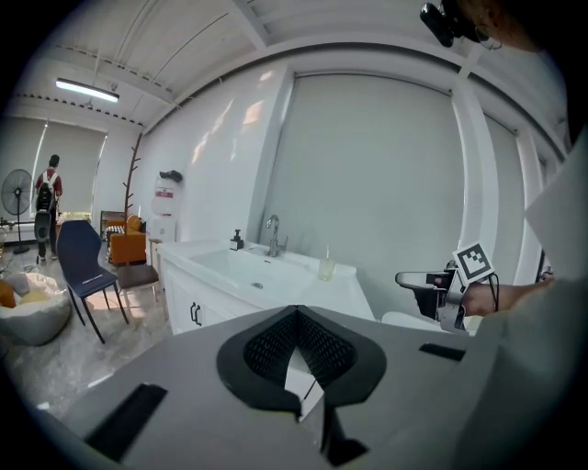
* **camera depth of the spot at (346,195):** 92cm
* **pixel of the cup:** (327,268)
* **the spot at (264,238) depth (from camera):** 112cm
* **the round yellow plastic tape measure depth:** not in the image
